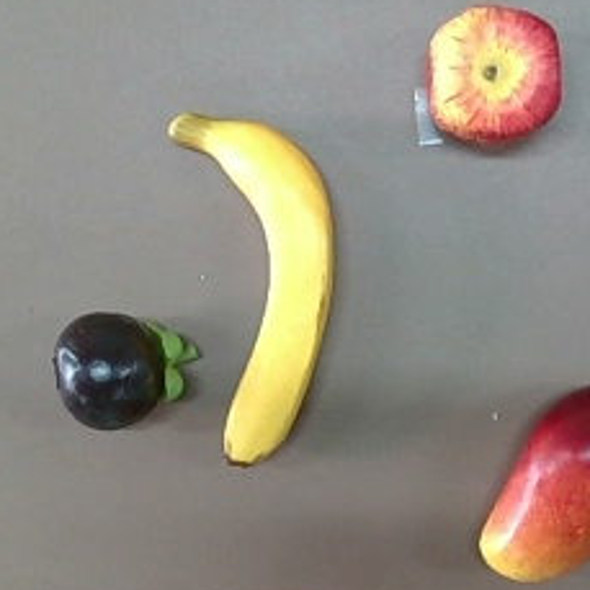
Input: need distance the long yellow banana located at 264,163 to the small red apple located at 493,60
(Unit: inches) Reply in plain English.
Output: About 5.1 inches.
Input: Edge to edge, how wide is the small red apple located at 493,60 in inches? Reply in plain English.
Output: 2.5 inches wide.
